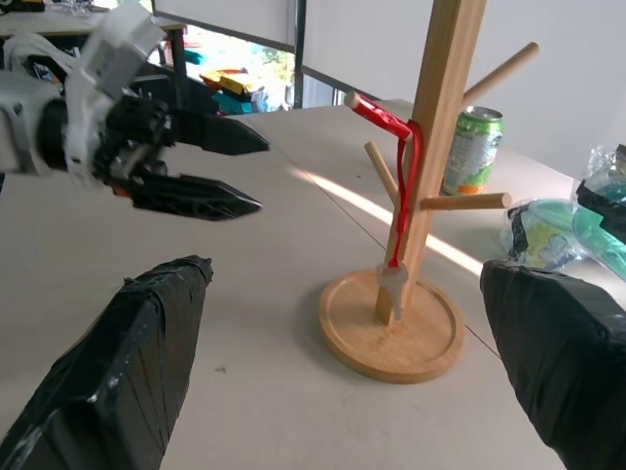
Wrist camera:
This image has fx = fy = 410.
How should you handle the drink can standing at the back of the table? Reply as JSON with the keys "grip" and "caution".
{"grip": "close gently around the sides and keep it upright", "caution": "squeezing too hard could dent it, and it may contain liquid"}

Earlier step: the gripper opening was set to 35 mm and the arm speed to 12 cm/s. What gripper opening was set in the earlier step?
The gripper opening was set to 35 mm.

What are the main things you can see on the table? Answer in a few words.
Wooden stand, key on strap, drink can, plastic-wrapped items

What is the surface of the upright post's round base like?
It is light brown wood with a raised rim around its edge.

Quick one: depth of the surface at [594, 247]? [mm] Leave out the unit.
369

